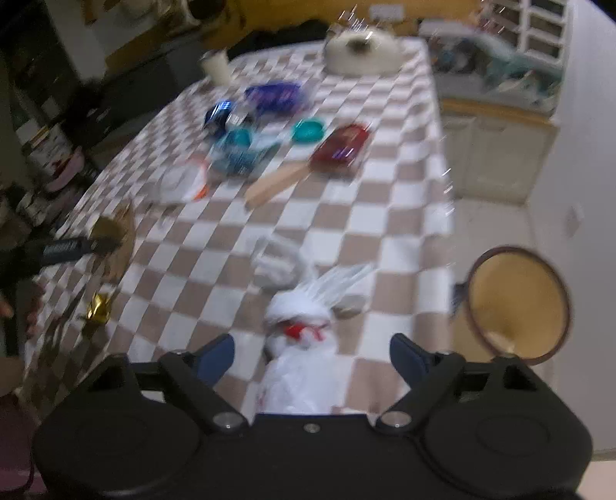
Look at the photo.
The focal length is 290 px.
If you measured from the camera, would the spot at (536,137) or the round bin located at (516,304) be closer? The round bin located at (516,304), it seems.
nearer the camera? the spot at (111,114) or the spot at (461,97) The spot at (461,97) sits closer.
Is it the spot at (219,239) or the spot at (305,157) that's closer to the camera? That would be the spot at (219,239).
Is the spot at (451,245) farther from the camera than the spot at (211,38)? no
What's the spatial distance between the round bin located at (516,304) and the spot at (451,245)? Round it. About 0.50 m.
